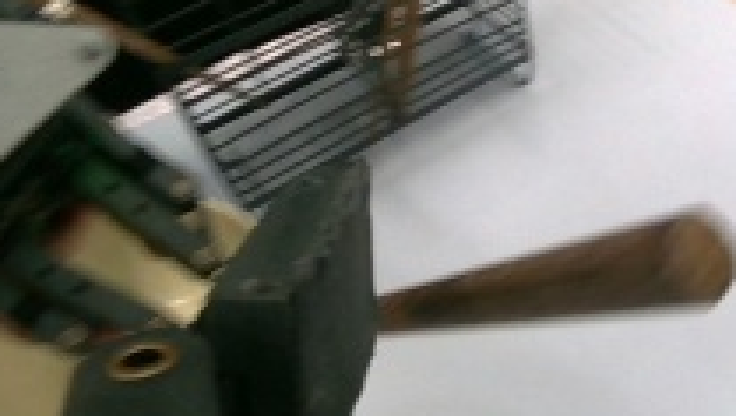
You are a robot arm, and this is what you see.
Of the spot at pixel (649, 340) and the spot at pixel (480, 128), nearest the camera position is the spot at pixel (649, 340).
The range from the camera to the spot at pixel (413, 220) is 44.4 centimeters.
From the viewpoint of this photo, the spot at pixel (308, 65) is 54.7 centimeters away.
